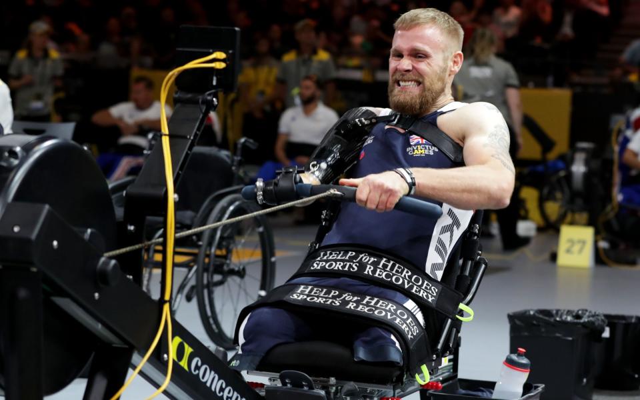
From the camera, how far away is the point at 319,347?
515cm

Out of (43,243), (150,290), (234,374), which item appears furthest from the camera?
(150,290)

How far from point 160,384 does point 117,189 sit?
447cm

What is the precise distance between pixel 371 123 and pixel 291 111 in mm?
11844

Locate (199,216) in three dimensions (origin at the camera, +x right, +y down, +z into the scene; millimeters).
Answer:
(-519, 70, 8766)

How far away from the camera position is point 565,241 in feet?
47.2

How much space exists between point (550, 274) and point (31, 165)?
958 cm

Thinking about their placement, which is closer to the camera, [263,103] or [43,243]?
[43,243]

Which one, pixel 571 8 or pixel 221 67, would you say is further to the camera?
pixel 571 8

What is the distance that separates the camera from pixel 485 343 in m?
9.44

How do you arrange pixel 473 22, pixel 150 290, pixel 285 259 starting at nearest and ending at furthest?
pixel 150 290
pixel 285 259
pixel 473 22

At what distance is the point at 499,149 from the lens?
5.41 m

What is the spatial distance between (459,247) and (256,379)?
80 centimetres

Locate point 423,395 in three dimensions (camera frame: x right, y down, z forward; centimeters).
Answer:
(34, 64, 667)

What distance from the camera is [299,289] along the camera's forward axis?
5426 mm

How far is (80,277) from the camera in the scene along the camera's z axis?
392 cm

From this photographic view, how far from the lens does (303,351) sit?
16.9 feet

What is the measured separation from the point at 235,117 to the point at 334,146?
1538 cm

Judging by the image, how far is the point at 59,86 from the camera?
21.4m

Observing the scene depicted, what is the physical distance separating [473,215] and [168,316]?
1.57 metres

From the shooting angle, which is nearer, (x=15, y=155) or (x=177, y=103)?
(x=15, y=155)

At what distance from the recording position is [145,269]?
344 inches

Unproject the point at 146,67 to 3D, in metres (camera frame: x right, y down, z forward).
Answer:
(-2.02, -1.55, 23.62)
